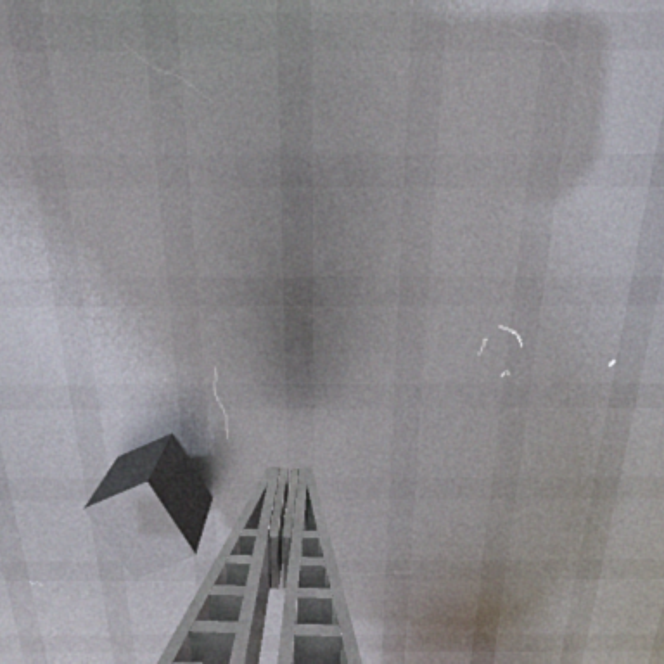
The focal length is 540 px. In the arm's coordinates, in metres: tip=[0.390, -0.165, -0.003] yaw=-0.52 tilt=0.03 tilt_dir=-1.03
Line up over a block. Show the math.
Block: at (151, 507)
Where the gripper would land: (294, 429)
Error right in the image ≈ -0.041 m
Error up in the image ≈ -0.011 m
Image right, in the arm's axes = (cos(yaw), sin(yaw)) = (cos(-0.52), sin(-0.52)) = (0.868, -0.497)
Image up, in the arm's axes = (-sin(yaw), cos(yaw)) = (0.497, 0.868)
Move = error right · image right + error up · image up = -0.041 · (0.868, -0.497) + (-0.011) · (0.497, 0.868) = (-0.041, 0.011) m
Target = tip + move = (0.390, -0.165) + (-0.041, 0.011) = (0.349, -0.154) m
Length of the move = √((-0.041)² + 0.011²) = 0.042 m
Lined up already (within 0.02 m)? 0.042 ≥ 0.02, so no
